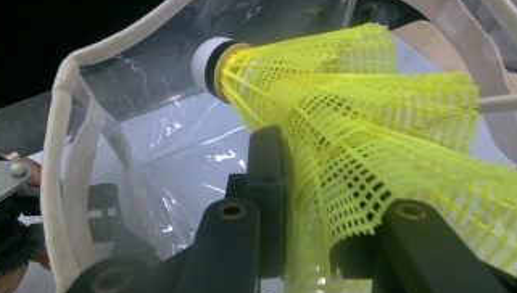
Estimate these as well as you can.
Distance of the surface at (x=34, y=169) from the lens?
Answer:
170 millimetres.
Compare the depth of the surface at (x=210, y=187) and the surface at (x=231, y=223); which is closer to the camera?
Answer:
The surface at (x=231, y=223).
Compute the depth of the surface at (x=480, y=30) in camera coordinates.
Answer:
191 millimetres.
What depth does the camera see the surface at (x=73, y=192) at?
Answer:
185 millimetres.
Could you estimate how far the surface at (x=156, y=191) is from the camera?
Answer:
334 millimetres.
